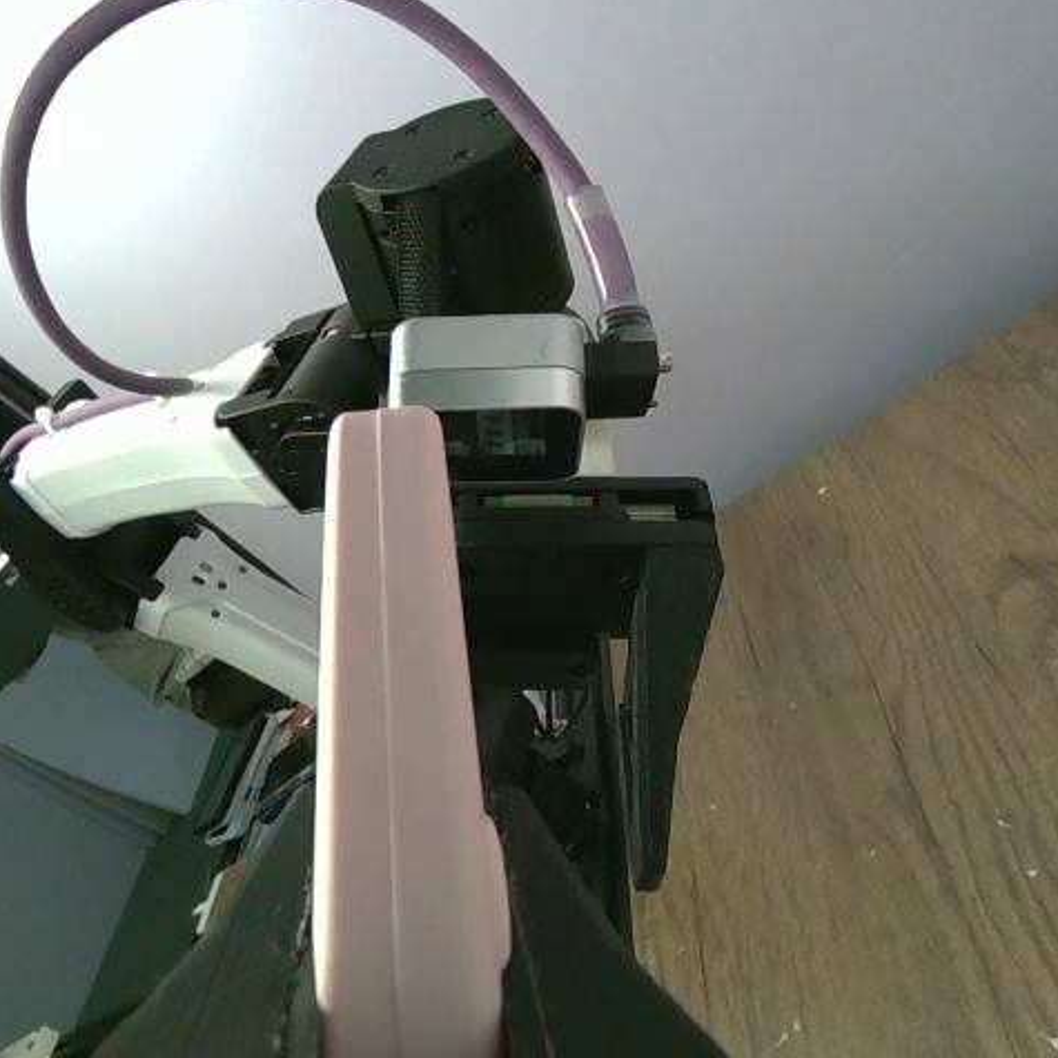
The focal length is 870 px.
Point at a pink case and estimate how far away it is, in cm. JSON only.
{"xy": [410, 889], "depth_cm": 6.1}
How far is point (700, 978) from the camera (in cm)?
46.8
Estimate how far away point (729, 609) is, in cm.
64.4
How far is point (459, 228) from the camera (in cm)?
24.8
